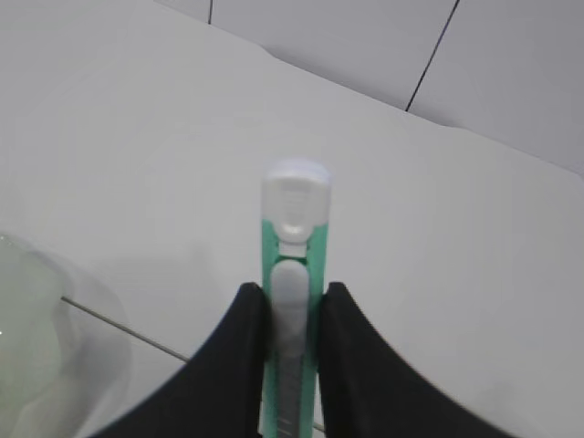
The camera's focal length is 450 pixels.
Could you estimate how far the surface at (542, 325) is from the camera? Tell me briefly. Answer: 483 millimeters from the camera.
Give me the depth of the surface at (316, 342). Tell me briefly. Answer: Estimated at 113 millimeters.
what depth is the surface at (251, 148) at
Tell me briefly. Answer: Around 599 millimeters.
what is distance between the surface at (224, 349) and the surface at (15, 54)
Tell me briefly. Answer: Just about 704 millimeters.
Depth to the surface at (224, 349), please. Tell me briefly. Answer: 84 millimeters or so.
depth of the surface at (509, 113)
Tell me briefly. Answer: Estimated at 732 millimeters.
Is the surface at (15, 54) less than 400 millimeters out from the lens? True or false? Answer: False.
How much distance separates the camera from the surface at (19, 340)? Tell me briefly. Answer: Estimated at 323 millimeters.
